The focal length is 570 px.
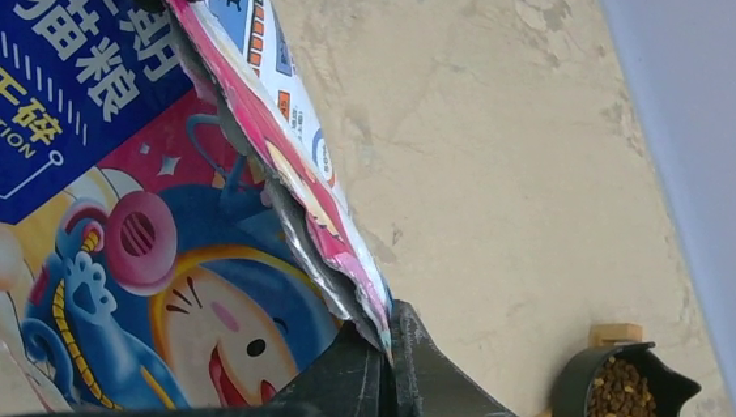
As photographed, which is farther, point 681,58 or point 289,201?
point 681,58

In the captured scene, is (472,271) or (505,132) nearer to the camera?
(472,271)

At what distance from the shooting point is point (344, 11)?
474mm

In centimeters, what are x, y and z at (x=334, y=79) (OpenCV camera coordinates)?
(-2.6, -10.1, 45.7)

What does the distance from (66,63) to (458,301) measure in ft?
1.198

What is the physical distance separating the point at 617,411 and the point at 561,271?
0.135m

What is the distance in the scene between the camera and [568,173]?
1.844 ft

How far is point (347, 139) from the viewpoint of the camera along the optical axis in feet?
1.481

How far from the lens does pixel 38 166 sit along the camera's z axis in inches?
7.32

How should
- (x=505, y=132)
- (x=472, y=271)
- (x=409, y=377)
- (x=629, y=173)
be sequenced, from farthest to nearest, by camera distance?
(x=629, y=173) → (x=505, y=132) → (x=472, y=271) → (x=409, y=377)

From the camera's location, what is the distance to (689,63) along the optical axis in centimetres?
60.6

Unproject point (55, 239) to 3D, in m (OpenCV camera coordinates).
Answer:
(-0.104, 0.011, 0.194)

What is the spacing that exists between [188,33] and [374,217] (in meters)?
0.346

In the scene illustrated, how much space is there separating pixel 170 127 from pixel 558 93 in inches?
19.74

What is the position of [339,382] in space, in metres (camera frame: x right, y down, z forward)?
(-0.004, 0.027, 0.088)

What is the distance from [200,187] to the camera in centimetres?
15.1

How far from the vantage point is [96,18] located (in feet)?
0.511

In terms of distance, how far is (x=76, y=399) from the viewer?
0.213 metres

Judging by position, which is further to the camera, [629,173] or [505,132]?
[629,173]

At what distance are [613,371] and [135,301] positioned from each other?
45.0 centimetres

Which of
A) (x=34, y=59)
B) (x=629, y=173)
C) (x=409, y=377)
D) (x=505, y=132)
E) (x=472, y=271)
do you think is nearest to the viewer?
(x=409, y=377)

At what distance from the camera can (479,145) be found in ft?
1.689

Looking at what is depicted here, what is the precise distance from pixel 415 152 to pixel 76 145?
331 mm
